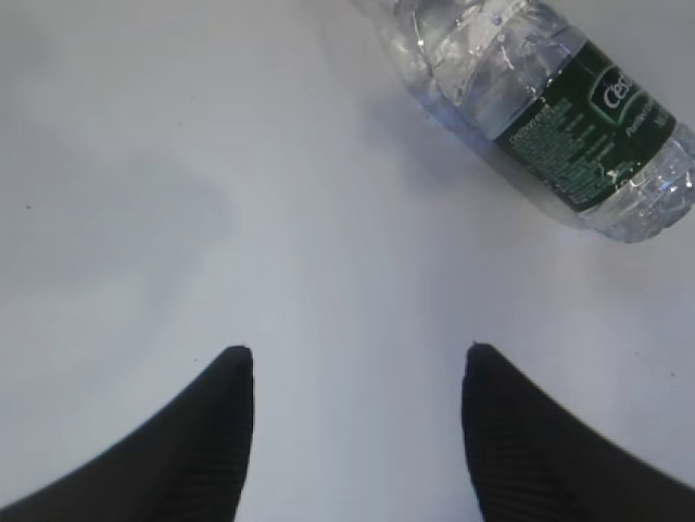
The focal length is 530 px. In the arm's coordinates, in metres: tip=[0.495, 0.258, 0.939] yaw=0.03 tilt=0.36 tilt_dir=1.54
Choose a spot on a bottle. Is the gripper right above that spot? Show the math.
Bottle: pixel (505, 62)
Going straight down, the gripper lands at: (347, 299)
Offset right in the image ≈ 0.068 m
Offset up in the image ≈ 0.110 m
Image right, in the arm's axes = (cos(yaw), sin(yaw)) = (cos(0.03), sin(0.03)) = (1.000, 0.030)
Image up, in the arm's axes = (-sin(yaw), cos(yaw)) = (-0.030, 1.000)
Move = offset right · image right + offset up · image up = 0.068 · (1.000, 0.030) + 0.110 · (-0.030, 1.000) = (0.065, 0.112) m
Target = tip + move = (0.495, 0.258) + (0.065, 0.112) = (0.560, 0.370) m
Length of the move = √(0.065² + 0.112²) = 0.129 m
Lined up (within 0.02 m)? 0.129 ≥ 0.02, so no
